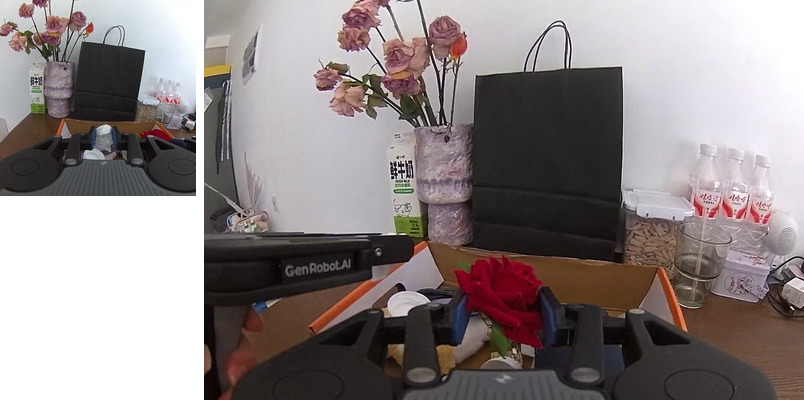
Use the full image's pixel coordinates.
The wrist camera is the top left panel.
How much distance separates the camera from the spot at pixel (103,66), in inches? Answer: 16.4 in
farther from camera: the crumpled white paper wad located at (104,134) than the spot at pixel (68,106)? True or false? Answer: false
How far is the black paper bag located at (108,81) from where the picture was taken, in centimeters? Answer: 42.9 cm
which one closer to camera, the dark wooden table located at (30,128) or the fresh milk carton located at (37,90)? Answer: the dark wooden table
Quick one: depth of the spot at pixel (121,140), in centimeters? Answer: 9.7 cm
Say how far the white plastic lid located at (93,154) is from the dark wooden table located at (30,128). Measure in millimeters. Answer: 301 mm
